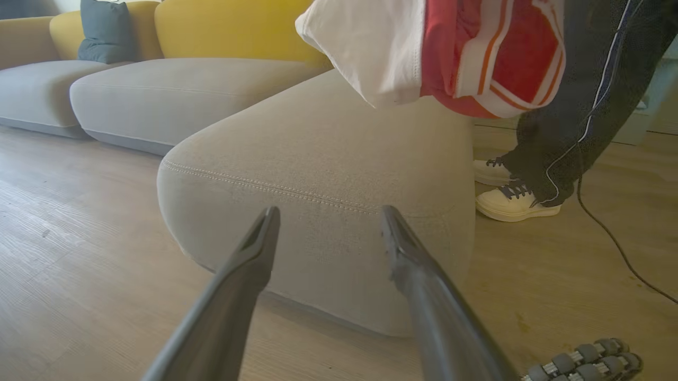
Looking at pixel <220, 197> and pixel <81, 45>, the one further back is pixel <81, 45>.
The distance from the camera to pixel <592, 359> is 30.2 centimeters.
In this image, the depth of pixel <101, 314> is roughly 56.3 centimeters.
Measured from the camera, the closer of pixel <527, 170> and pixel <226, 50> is pixel <527, 170>.
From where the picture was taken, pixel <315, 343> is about 51.6 centimeters away.
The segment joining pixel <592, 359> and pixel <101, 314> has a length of 89.7 centimeters.
